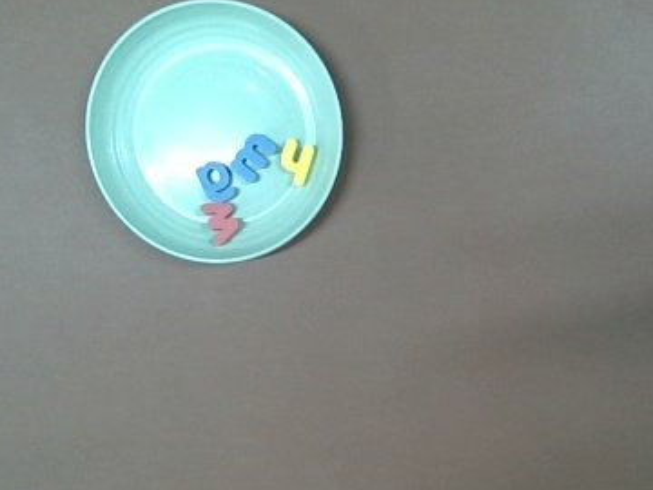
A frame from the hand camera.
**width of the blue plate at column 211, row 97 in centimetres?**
19.8

